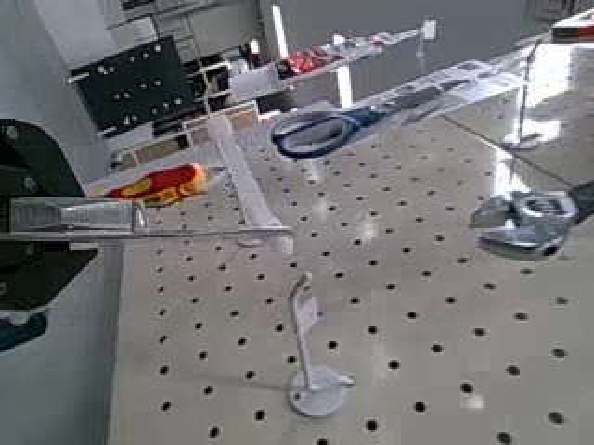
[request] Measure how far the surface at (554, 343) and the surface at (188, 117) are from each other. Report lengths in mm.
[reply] 5393
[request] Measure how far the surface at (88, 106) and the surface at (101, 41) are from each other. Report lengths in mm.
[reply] 1043
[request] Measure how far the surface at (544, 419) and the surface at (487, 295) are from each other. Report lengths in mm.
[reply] 84
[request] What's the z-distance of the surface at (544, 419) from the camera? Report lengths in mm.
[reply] 214
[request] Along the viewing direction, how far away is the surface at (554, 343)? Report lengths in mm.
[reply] 246
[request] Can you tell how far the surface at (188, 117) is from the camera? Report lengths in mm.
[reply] 5191
